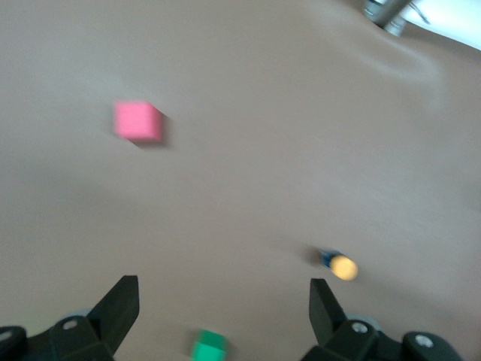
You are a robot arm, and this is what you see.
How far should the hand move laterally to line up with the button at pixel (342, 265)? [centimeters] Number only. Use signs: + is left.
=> -18.8
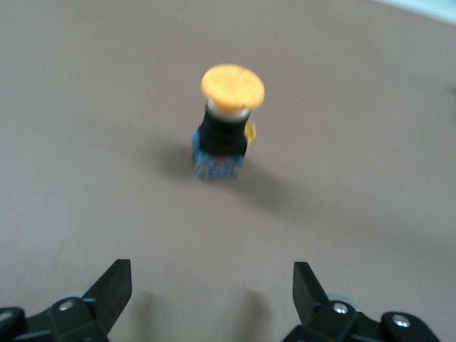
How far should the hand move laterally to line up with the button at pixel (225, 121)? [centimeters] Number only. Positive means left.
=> -0.7
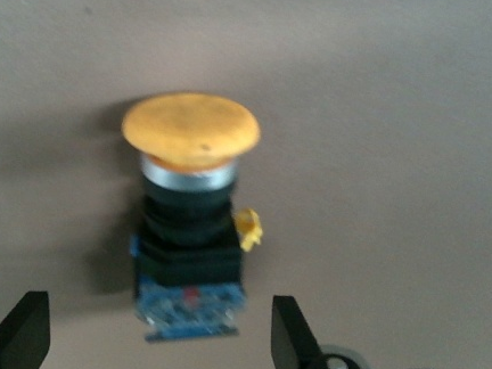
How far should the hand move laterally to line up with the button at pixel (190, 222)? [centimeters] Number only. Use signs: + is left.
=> -1.1
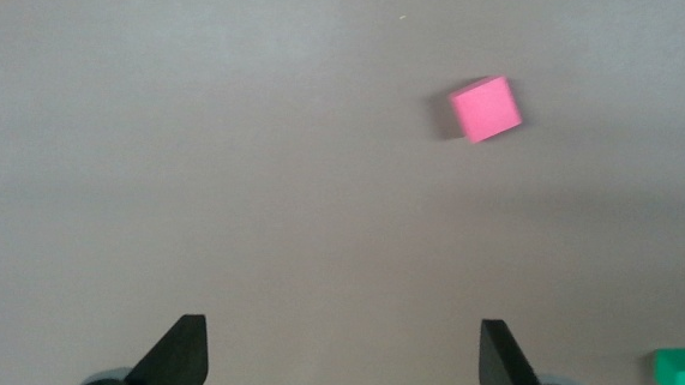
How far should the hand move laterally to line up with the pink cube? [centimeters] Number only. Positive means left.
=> -13.6
